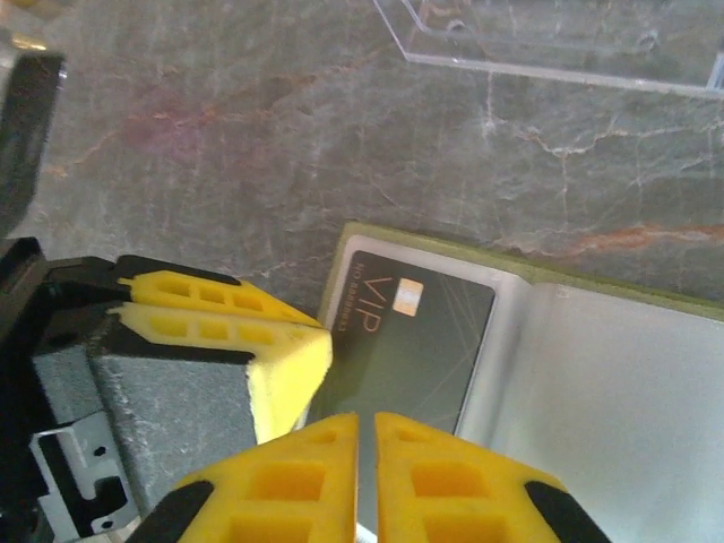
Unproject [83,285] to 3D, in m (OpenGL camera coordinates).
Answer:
(-0.078, -0.005, -0.120)

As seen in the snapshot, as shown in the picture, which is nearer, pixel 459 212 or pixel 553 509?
pixel 553 509

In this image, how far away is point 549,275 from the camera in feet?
0.428

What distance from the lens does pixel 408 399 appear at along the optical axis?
5.57 inches

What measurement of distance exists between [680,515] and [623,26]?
13.2 cm

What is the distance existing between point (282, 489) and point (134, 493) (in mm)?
68

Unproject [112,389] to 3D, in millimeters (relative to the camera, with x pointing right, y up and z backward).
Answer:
(-59, -28, -101)

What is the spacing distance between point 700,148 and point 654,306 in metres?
0.045

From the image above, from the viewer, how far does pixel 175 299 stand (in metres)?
0.131

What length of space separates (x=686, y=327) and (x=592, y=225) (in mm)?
37

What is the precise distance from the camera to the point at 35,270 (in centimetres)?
12.3

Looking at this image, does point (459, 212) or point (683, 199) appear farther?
point (459, 212)

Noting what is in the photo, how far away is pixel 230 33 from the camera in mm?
226

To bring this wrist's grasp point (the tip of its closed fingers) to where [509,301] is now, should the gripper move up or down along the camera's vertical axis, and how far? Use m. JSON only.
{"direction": "up", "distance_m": 0.025}

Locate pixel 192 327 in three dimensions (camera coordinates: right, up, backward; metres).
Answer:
(-0.047, -0.016, -0.119)

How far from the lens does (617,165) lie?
126mm

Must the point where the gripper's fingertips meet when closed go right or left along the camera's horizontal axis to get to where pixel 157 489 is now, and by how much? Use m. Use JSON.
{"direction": "left", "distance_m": 0.055}

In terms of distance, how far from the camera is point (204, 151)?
22.6 cm

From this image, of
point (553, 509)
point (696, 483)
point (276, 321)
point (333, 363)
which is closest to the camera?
point (553, 509)

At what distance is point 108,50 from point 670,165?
0.329 meters

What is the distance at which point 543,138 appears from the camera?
0.452ft

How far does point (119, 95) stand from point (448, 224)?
0.243 m

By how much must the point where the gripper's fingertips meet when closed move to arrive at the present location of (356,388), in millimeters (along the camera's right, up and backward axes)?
(-4, -6, -58)

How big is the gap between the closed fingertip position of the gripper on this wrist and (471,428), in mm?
49

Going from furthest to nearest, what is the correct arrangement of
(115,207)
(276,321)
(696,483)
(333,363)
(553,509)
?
(115,207), (333,363), (276,321), (696,483), (553,509)

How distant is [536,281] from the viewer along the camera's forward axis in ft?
0.428

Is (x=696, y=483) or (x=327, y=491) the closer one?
(x=327, y=491)
